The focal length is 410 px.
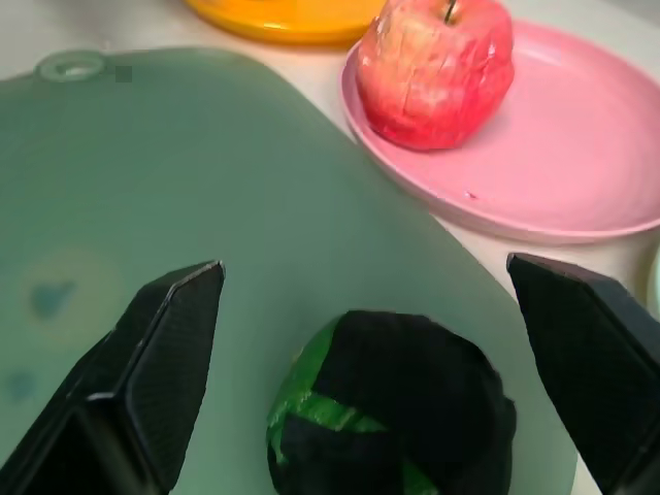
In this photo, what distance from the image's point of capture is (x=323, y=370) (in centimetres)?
9.7

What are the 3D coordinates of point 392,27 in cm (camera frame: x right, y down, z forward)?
(3.0, -9.8, 18.0)

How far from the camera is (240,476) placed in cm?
11.2

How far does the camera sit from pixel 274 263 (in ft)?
0.57

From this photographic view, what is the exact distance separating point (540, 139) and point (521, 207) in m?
0.06

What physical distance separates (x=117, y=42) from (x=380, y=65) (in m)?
0.19

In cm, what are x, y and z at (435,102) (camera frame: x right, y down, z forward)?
(5.3, -6.8, 19.2)

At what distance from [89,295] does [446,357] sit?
136 millimetres

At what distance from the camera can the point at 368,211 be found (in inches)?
7.71

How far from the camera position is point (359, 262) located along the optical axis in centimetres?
17.8

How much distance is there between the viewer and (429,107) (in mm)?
194

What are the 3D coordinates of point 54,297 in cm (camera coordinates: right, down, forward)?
(-10.6, 2.0, 15.7)

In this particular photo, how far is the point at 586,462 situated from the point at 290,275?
4.66 inches

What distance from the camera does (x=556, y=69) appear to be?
272 millimetres

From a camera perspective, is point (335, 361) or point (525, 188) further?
point (525, 188)

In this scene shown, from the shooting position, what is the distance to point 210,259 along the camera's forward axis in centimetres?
17.1

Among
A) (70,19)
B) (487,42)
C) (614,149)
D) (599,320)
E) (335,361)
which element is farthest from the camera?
(70,19)

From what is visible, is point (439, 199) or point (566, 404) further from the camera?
point (439, 199)

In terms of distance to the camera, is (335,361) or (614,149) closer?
(335,361)

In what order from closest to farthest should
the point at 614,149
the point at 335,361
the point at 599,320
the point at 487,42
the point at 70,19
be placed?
the point at 599,320 → the point at 335,361 → the point at 487,42 → the point at 614,149 → the point at 70,19

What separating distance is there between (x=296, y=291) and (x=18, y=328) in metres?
0.10

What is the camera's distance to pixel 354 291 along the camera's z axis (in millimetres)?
169
